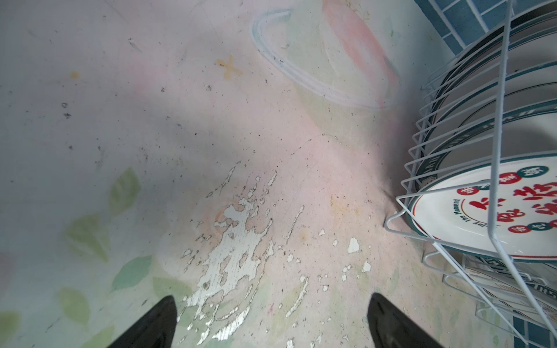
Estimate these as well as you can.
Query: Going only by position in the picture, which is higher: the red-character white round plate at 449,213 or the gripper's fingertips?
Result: The red-character white round plate at 449,213.
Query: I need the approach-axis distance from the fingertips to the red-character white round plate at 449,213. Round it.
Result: 13 cm.
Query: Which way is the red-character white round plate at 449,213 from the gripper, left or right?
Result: Right.
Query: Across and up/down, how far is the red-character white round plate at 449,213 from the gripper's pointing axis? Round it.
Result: 22 cm right, 4 cm down.
